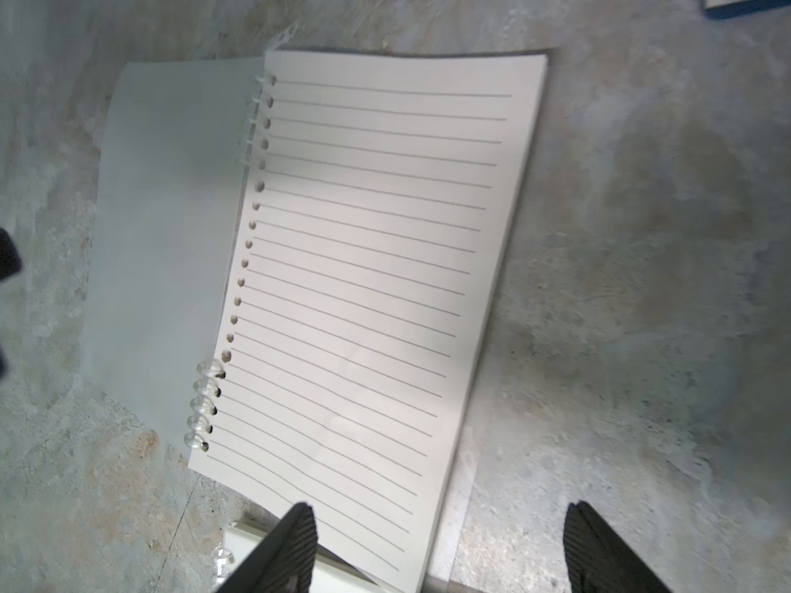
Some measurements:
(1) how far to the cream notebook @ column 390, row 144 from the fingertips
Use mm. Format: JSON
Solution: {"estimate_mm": 145}
